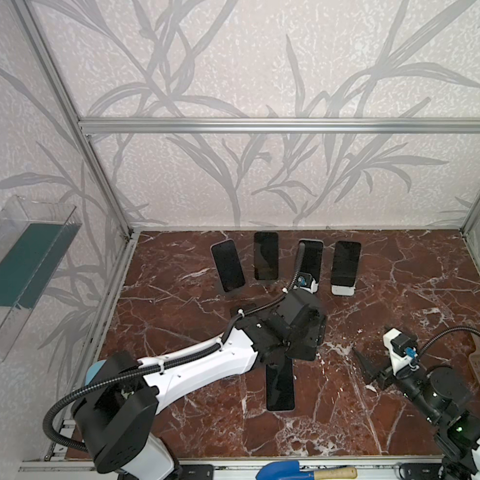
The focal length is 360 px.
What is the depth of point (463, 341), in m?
0.98
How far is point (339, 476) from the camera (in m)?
0.74
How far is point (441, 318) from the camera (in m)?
1.03
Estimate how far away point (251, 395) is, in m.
0.88
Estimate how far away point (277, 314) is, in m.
0.65
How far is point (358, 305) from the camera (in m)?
1.06
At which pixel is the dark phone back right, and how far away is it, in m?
(342, 276), 1.047 m
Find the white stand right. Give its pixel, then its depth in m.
(337, 289), 1.075 m
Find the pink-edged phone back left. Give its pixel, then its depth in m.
(225, 253), 0.991 m
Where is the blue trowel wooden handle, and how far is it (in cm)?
(287, 477), 78.4 cm
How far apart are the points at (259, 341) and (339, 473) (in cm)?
38.8
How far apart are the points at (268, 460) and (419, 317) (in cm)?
56.4
